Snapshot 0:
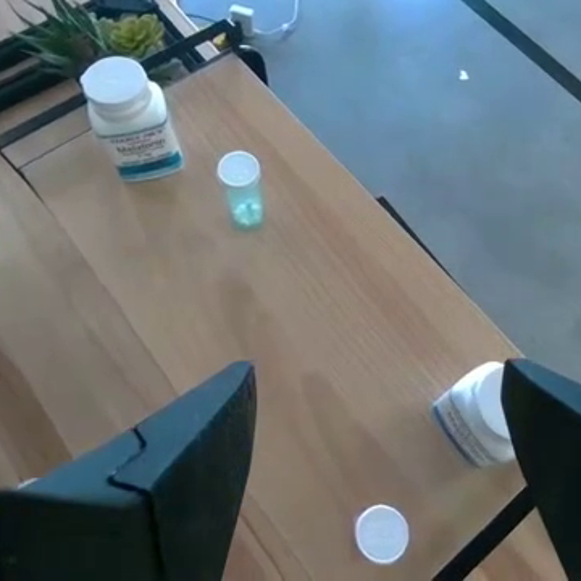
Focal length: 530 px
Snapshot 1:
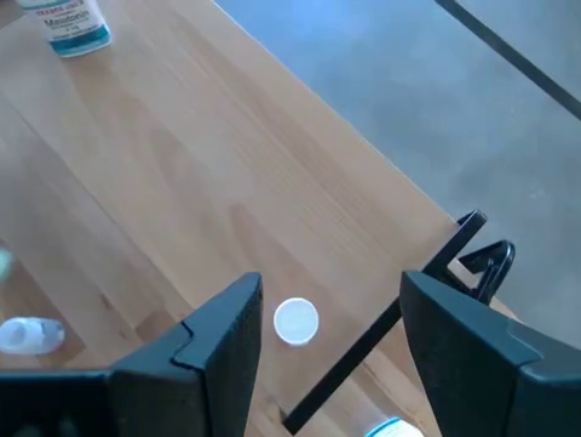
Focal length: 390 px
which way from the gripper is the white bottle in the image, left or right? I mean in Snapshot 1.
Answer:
left
